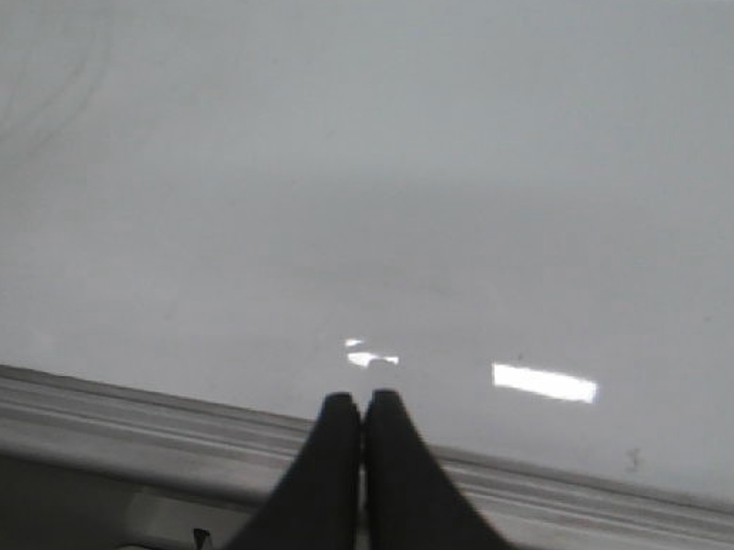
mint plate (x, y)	not visible
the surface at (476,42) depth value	6.7 inches
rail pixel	(77,416)
